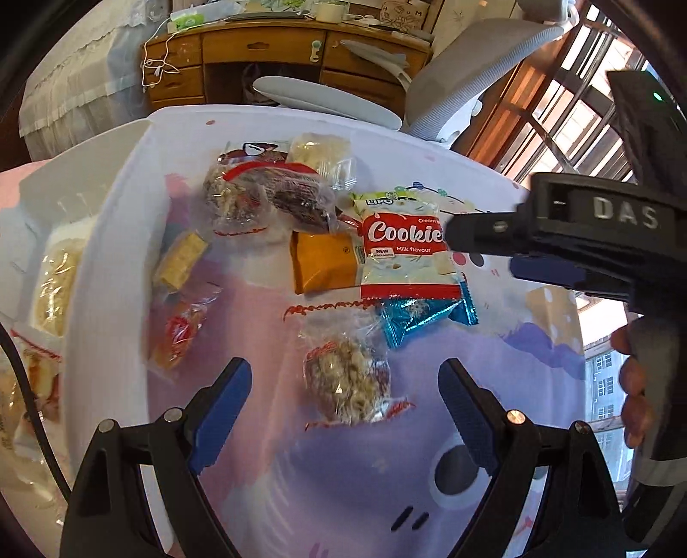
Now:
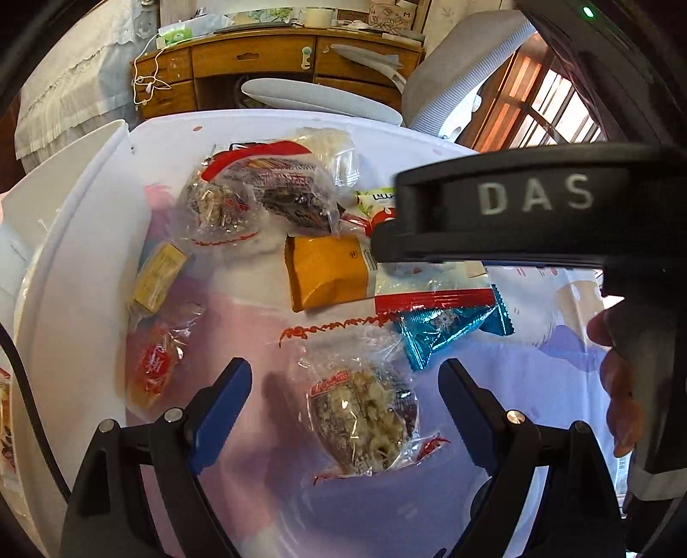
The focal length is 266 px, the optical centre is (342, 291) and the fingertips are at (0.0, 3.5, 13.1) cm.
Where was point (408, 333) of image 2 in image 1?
[386, 316]
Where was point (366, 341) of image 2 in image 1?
[353, 319]
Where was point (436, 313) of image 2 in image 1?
[411, 302]
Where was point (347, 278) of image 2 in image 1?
[339, 269]
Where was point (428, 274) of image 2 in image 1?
[405, 269]
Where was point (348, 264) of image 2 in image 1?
[341, 257]
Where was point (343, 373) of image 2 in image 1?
[332, 342]
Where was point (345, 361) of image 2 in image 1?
[335, 334]
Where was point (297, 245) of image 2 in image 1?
[300, 239]
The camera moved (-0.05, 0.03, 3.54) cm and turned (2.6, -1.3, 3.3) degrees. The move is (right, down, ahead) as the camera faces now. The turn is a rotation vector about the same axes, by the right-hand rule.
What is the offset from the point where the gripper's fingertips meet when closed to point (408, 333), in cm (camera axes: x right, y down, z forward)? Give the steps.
Match in image 1: (386, 316)
Lens distortion: small
With the camera's turn undone = (386, 316) rotated by (-2.6, 1.3, -3.3) degrees = (394, 326)
Disparity in x = 394 - 408 = -14 px
Pixels from centre = 394 - 342 = 52 px
Depth = (focal length · move right - pixels from centre · move ahead) / disparity = (266 · (-0.05) - 52 · 3.54) / (-14) = (-13.3 - 184.08) / (-14) = -197.38 / (-14) = 14.1 cm
Right of the camera = (x - centre x) · depth / focal length = (408 - 342) · 14.1 / 266 = 3.5 cm
Down from the camera = (y - centre y) · depth / focal length = (333 - 291) · 14.1 / 266 = 2.2 cm
From the fingertips = (right, down, depth) - fingertips = (3.5, 2.2, 14.1) - (0.0, 3.5, 13.1) = (3.5, -1.3, 1.0) cm
Between the fingers? maybe
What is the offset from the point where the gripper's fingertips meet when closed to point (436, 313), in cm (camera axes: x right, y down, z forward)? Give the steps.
Match in image 1: (411, 302)
Lens distortion: too large to triangulate
Estimated depth ≈ 13.6 cm
Right of the camera ≈ 5.1 cm
Down from the camera ≈ 1.2 cm
From the fingertips = (right, down, depth) - fingertips = (5.1, 1.2, 13.6) - (0.0, 3.5, 13.1) = (5.1, -2.3, 0.5) cm
Between the fingers? no
